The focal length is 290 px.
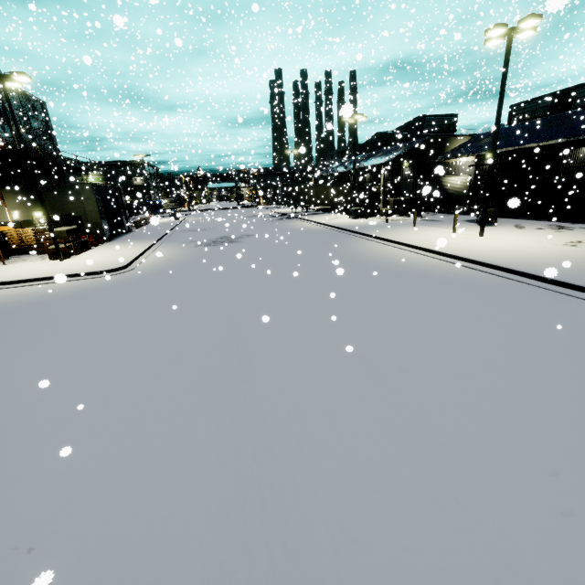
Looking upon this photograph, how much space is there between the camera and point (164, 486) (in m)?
3.74

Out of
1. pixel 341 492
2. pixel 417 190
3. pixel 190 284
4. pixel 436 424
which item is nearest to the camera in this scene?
pixel 341 492

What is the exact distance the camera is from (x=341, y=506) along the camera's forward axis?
11.0 feet

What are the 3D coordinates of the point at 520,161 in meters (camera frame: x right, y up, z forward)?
(22.73, 13.07, 29.16)

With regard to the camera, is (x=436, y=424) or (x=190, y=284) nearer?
(x=436, y=424)

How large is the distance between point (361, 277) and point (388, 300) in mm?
2678

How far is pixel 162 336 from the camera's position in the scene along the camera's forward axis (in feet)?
25.8

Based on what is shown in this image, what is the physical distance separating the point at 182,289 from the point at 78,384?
20.3 feet

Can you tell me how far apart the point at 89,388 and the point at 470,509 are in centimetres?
660

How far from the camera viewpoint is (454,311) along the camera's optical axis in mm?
8242

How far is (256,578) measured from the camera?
280 cm

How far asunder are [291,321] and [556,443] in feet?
18.9

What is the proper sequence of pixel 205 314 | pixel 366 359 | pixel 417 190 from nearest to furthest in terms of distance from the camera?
pixel 366 359 < pixel 205 314 < pixel 417 190

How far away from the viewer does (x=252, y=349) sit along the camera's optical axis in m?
6.91

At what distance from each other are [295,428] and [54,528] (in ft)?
10.1

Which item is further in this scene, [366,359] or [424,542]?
[366,359]

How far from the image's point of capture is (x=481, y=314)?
792 cm

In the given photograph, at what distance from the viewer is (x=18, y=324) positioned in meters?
9.42

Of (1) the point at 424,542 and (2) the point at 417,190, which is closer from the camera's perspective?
(1) the point at 424,542

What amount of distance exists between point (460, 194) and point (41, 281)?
39998mm

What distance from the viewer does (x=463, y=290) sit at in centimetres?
977

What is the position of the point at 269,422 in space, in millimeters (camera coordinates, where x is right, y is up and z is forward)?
(-371, -2073, 4656)

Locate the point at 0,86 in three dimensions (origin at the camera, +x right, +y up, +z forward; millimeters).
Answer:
(-11178, 7889, 11195)
